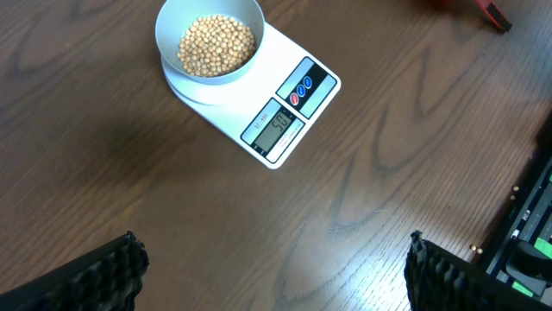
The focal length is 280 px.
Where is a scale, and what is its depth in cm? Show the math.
Position in the image: (263, 108)
Endpoints: (212, 124), (281, 34)
Size in pixels = √((281 - 212)² + (124 - 34)²) = 113 px
Real size ≈ 15.4 cm
Depth = focal length · real size / size in pixels = 280 · 15.4 / 113 = 38.2 cm
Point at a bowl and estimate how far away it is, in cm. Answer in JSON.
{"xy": [185, 14], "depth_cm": 33.5}
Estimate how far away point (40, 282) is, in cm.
6.2
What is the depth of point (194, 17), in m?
0.347
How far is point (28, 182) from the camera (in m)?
0.353
